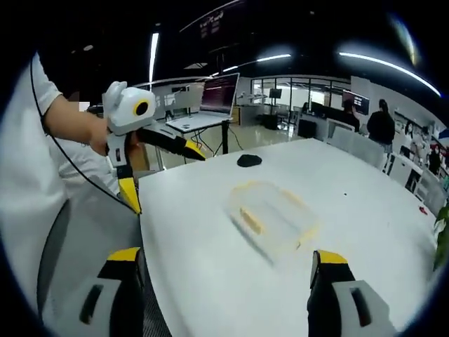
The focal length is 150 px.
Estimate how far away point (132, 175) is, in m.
0.172
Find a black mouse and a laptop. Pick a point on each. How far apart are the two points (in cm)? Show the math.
Black mouse: at (247, 161), depth ≈ 56.8 cm
Laptop: at (219, 90), depth ≈ 71.2 cm
Difference across the image ≈ 43.5 cm
Depth difference = 71.2 - 56.8 = 14.4 cm
Distance = √(difference across the image² + depth difference²) = √(43.5² + 14.4²) = 45.8 cm
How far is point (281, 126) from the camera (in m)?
4.809
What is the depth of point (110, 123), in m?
0.170
